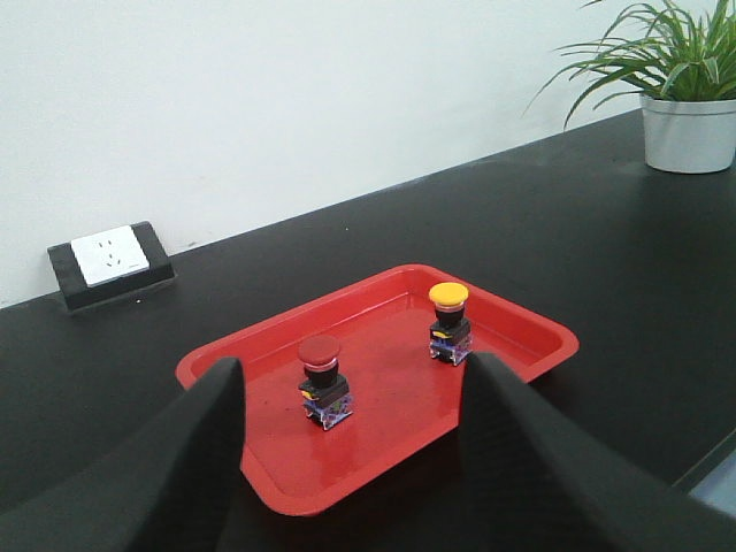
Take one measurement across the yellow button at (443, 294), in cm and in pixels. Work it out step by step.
Actual span ≈ 3.7 cm
Edge pixels: (429, 294), (468, 294)
Span in pixels = 468 - 429 = 39 px
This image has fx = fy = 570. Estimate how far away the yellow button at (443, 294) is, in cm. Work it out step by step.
Depth = focal length × actual span / span in pixels = 570 × 3.7 / 39 = 54.1 cm
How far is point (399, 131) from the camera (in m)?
1.117
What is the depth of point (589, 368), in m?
0.550
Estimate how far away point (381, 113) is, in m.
1.079
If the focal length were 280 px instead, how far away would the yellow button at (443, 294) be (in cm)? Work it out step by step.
Depth = focal length × actual span / span in pixels = 280 × 3.7 / 39 = 26.6 cm
